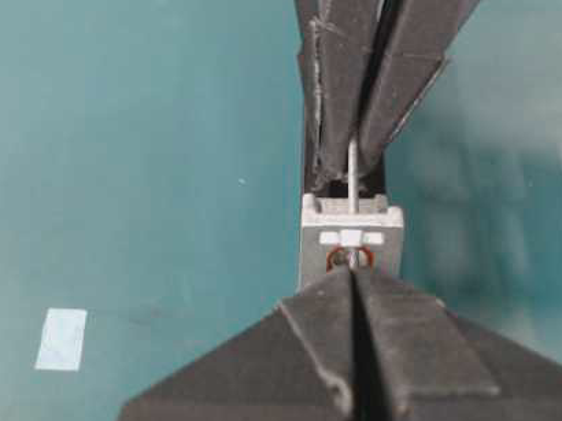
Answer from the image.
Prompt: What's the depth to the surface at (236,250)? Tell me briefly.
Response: Maybe 238 mm.

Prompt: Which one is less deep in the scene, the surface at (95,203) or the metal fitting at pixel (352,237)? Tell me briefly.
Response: The metal fitting at pixel (352,237), it seems.

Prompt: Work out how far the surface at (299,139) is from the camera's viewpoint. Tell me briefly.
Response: The depth is 264 mm.

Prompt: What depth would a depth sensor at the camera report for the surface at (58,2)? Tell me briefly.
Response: Looks like 306 mm.

